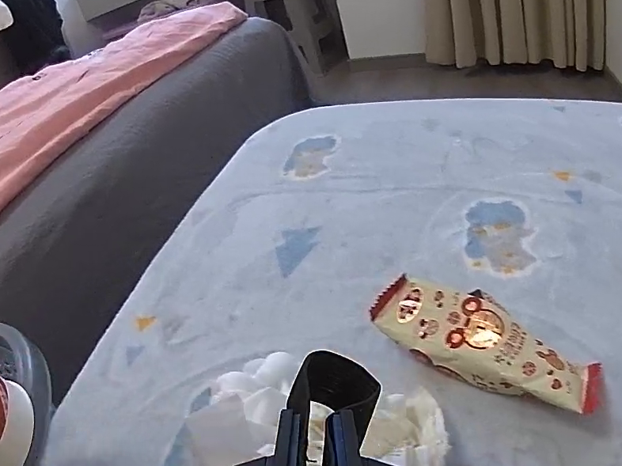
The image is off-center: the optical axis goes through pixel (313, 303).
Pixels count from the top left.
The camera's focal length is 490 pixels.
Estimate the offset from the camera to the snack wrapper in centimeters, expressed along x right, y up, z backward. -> 8.0, -2.4, -22.5
